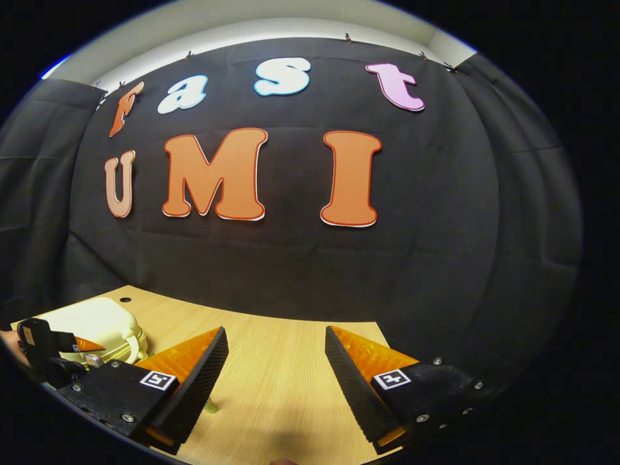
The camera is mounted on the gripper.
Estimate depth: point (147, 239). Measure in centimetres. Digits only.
59.7
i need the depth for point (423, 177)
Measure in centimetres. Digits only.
52.4
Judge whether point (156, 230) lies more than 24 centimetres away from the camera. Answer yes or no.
Yes.
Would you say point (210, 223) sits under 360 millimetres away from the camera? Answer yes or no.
No.
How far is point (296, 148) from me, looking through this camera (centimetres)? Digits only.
52.2
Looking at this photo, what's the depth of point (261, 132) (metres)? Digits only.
0.514
